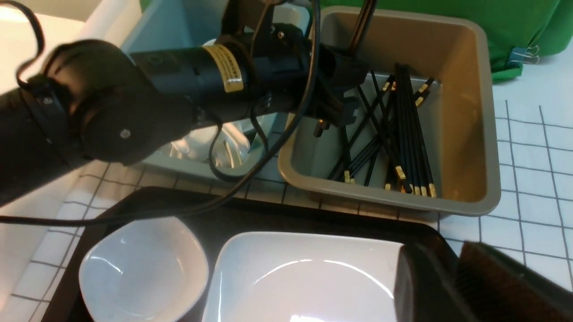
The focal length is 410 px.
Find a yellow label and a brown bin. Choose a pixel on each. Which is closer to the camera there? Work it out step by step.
Yellow label: at (221, 55), depth: about 28.6 cm
Brown bin: at (434, 43), depth: about 57.1 cm
Comparison: 28.6 < 57.1
Closer: yellow label
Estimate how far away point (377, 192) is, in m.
0.412
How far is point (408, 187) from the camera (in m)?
0.496
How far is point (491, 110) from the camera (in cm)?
46.7
